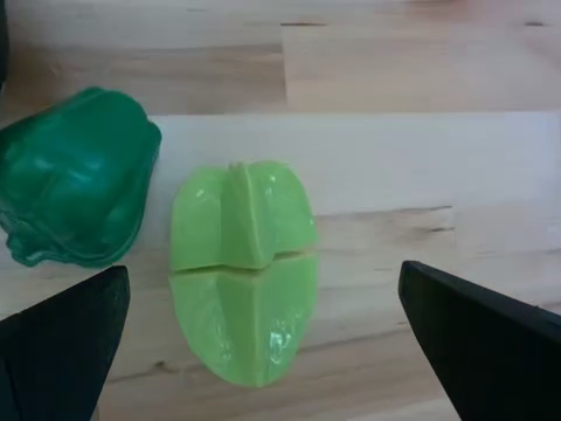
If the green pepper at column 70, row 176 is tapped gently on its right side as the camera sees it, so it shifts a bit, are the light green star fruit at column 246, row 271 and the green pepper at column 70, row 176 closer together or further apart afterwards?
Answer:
further apart
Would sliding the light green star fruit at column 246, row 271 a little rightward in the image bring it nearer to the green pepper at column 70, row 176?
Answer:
no
